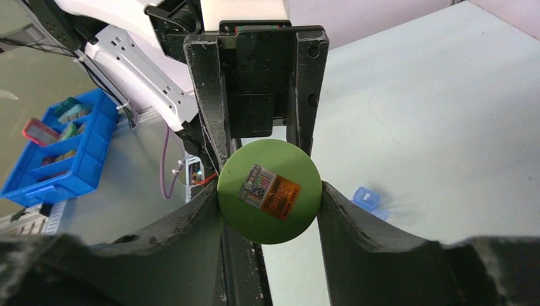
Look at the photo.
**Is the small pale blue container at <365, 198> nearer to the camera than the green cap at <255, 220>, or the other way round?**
Should be the green cap.

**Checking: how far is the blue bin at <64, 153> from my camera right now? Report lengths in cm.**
I'd estimate 76.1cm.

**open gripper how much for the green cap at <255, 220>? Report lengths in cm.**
Around 4.8cm across.

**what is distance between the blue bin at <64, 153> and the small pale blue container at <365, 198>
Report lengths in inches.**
31.6in or so.

